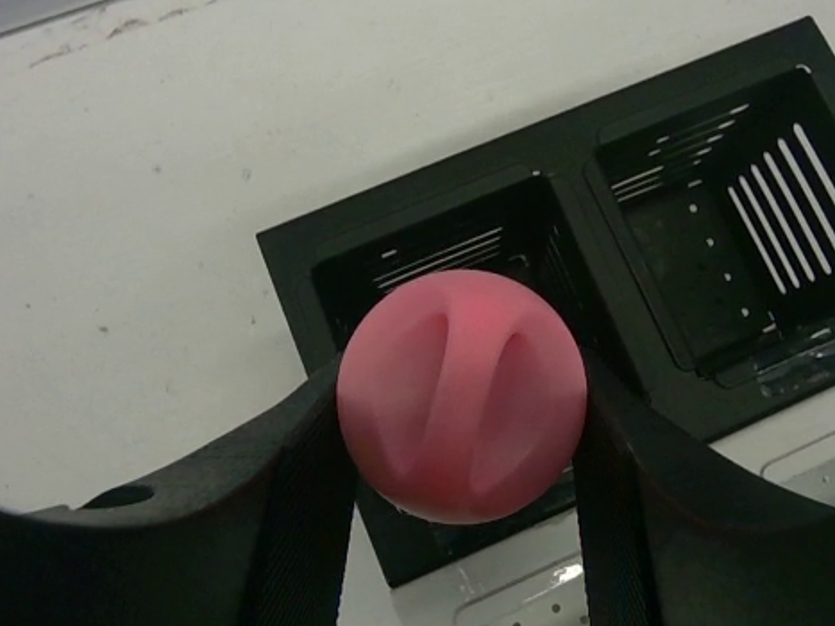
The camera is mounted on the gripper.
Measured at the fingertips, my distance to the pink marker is five centimetres.
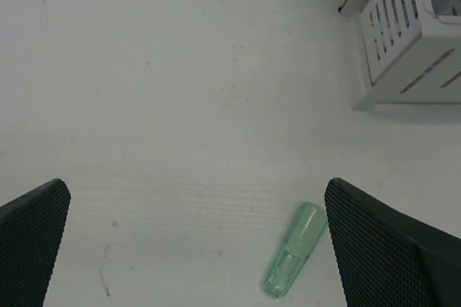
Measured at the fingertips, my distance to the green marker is twenty-three centimetres.
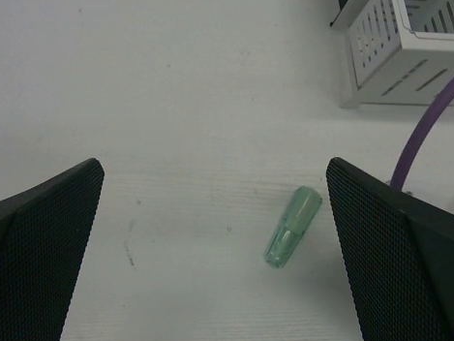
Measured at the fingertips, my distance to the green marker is twenty-four centimetres.
